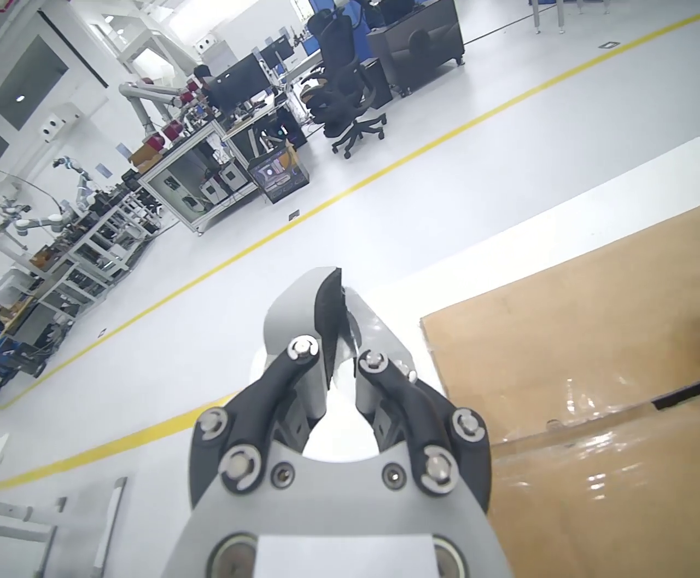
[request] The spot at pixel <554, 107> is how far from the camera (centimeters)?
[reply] About 164.7cm from the camera.
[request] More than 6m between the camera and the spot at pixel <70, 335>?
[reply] No.
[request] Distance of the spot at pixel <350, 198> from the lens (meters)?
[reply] The camera is 2.137m from the spot at pixel <350, 198>.
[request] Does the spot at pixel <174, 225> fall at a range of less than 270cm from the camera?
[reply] No.
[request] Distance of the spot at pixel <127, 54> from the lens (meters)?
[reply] That's 4.465m.
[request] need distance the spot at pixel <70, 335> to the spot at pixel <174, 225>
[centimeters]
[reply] Somewhere around 234.9cm.
